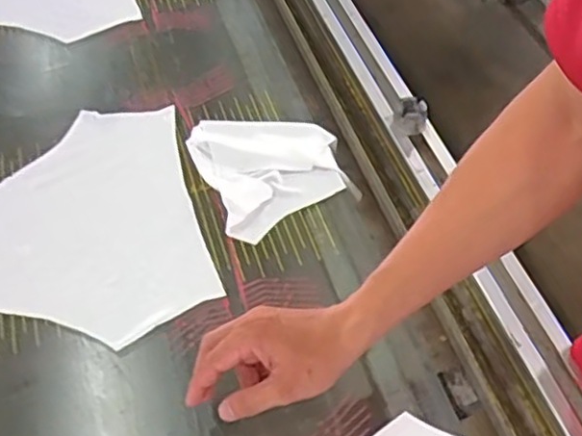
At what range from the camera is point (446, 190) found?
1.705ft

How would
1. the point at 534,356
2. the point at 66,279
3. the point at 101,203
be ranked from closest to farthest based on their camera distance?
the point at 534,356 < the point at 66,279 < the point at 101,203

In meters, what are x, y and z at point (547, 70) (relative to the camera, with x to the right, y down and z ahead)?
(0.180, -0.103, 0.464)

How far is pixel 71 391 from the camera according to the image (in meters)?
0.65

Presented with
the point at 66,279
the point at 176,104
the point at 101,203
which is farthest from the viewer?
the point at 176,104

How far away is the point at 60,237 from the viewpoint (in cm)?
75.9

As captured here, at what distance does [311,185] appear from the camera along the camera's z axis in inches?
30.63

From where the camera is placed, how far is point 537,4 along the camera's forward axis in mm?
2139

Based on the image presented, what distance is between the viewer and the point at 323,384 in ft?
1.82

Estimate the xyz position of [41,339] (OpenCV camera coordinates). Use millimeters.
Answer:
(-229, 112, 685)

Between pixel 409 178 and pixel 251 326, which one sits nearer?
pixel 251 326

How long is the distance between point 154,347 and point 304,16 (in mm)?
534

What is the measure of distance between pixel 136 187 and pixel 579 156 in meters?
0.50

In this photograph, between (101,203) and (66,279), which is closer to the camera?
(66,279)

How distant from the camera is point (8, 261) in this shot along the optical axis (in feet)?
2.38

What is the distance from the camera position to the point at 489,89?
2028 mm

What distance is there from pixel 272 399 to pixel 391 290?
127 mm

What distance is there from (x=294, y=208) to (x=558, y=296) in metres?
1.00

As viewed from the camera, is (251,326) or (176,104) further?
(176,104)

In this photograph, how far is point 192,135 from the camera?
2.733 feet

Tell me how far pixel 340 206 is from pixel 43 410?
0.34m

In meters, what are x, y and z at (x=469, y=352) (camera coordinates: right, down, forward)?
(0.175, 0.131, 0.662)

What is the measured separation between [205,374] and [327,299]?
0.537 feet
